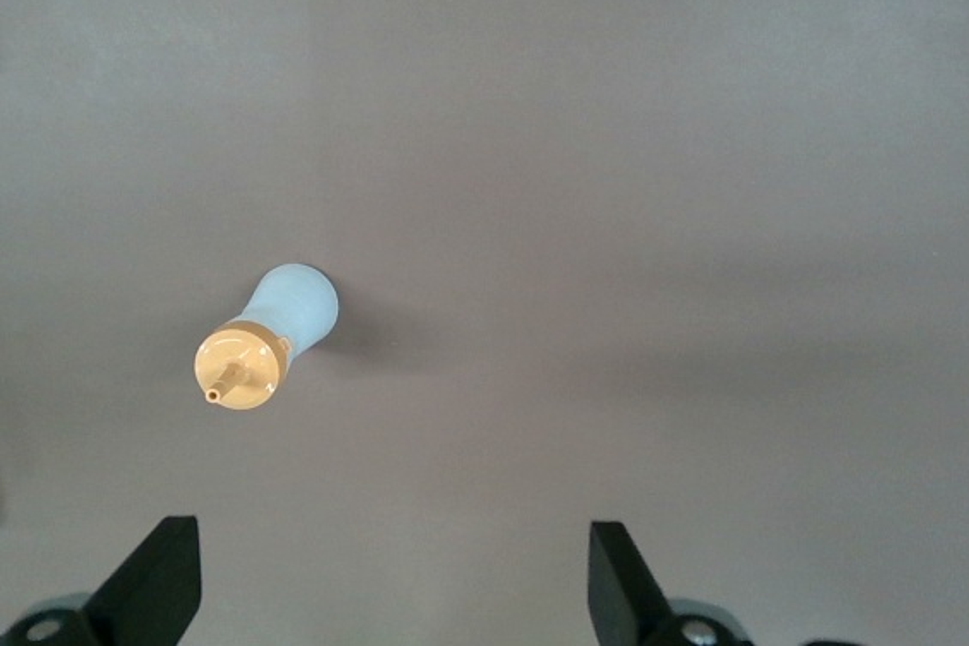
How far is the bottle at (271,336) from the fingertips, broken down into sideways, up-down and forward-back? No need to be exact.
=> Left: 4 inches, up: 0 inches and forward: 10 inches.
